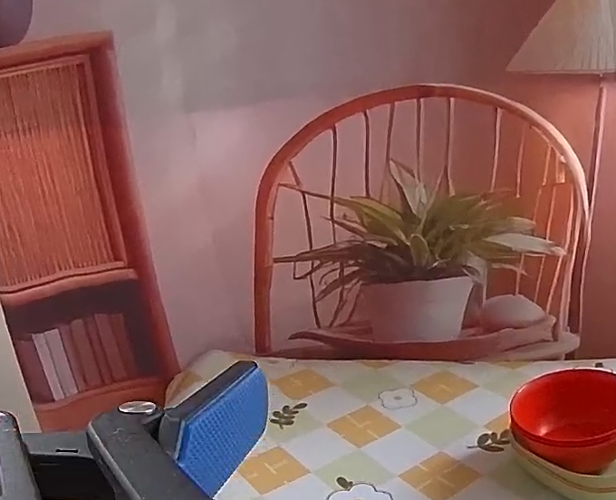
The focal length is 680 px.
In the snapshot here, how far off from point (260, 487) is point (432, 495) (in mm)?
160

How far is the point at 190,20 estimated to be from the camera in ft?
2.268

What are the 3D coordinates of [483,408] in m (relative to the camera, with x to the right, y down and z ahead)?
(0.181, 0.170, 0.688)

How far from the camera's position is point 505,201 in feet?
2.584

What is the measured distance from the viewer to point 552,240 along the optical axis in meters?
0.810

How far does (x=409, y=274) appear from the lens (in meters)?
0.841

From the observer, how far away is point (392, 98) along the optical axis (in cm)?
72.9

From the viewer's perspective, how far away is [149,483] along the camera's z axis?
8.3 centimetres

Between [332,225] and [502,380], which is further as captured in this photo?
[332,225]

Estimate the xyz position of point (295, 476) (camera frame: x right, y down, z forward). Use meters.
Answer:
(-0.017, 0.216, 0.624)

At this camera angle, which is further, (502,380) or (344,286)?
(344,286)

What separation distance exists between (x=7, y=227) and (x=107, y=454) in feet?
2.532

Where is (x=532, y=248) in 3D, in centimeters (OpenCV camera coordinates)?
(27.9, 0.0, 81.7)

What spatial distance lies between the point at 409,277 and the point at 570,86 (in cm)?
30.6

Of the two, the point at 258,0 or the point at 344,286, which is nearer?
the point at 258,0

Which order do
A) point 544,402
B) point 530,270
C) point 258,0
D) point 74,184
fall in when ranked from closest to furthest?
point 544,402 < point 258,0 < point 74,184 < point 530,270

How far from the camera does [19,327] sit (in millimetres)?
824

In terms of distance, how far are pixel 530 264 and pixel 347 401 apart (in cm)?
29.8

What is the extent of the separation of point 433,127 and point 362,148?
0.083 meters

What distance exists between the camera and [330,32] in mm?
698

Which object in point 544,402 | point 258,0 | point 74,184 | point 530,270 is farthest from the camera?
point 530,270

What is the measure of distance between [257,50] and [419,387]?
0.409 metres

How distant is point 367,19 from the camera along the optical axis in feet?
2.272
